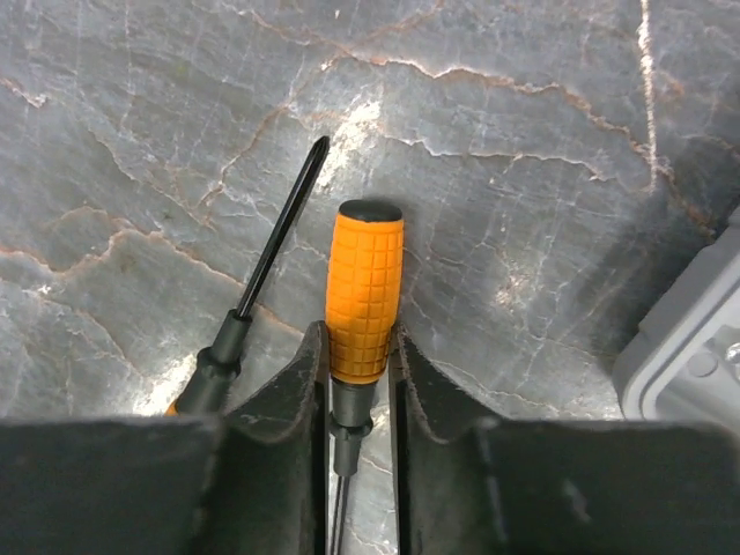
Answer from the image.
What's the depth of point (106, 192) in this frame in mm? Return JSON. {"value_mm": 159}
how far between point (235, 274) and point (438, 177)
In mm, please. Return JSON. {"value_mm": 77}
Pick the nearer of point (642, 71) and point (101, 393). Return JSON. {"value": "point (642, 71)"}
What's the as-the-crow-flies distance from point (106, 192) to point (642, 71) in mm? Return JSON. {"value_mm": 173}
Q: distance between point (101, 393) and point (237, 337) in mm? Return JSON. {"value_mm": 75}
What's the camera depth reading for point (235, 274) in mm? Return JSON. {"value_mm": 159}
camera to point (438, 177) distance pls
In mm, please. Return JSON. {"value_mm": 139}
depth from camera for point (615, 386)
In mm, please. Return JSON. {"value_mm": 136}
